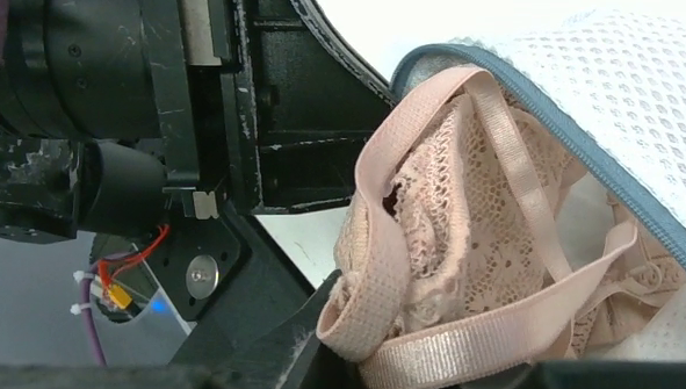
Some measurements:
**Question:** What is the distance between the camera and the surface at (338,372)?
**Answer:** 0.085 m

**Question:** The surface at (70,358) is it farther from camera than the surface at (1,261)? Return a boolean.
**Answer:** false

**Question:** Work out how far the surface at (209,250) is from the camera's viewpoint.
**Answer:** 0.351 m

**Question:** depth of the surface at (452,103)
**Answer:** 0.110 m

